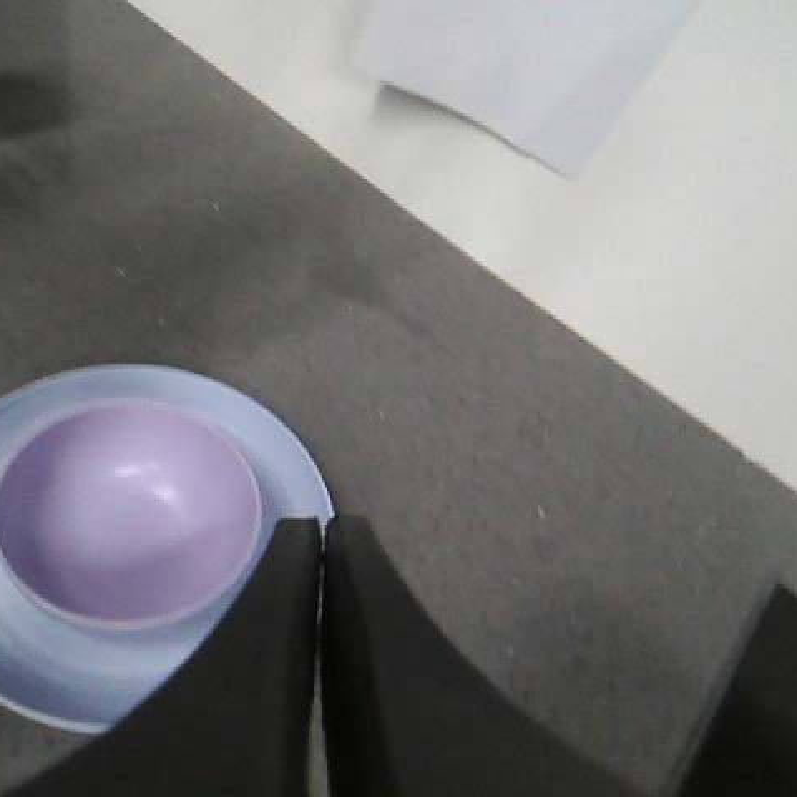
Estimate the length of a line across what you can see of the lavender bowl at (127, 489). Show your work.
Actual size ≈ 13.1 cm
Edges: (127, 402), (127, 628)
Apparent size = 628 − 402 = 226 px
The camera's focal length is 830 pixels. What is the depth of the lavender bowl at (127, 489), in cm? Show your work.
Depth = focal length × actual size ÷ apparent size = 830 × 13.1 ÷ 226 = 48.1 cm
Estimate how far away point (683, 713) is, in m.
0.495
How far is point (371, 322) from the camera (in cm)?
65.0
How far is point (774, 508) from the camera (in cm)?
63.5
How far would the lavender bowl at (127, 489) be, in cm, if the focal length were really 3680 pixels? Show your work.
Depth = focal length × actual size ÷ apparent size = 3680 × 13.1 ÷ 226 = 213.3 cm
